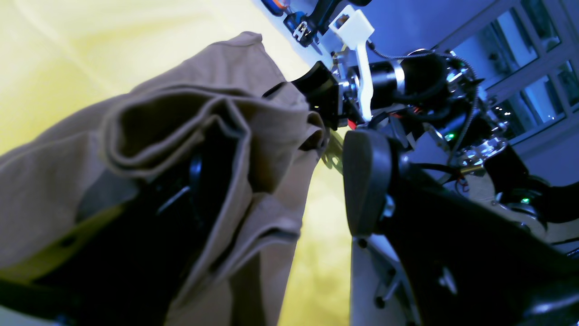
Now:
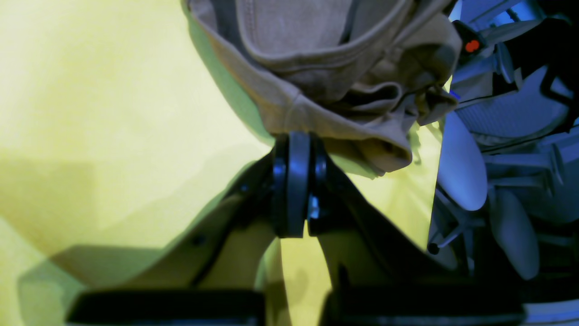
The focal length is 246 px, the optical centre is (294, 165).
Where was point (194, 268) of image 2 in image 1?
on the gripper
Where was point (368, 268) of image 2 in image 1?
on the gripper
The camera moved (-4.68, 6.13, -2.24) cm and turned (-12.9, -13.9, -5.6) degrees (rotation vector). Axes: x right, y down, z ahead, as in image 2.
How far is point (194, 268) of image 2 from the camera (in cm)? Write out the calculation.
Same point in image 1: it moves with the camera, so can't triangulate
Estimated depth ≈ 5.5 cm
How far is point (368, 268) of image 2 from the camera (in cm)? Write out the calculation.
Same point in image 1: it moves with the camera, so can't triangulate
Estimated depth ≈ 6.3 cm
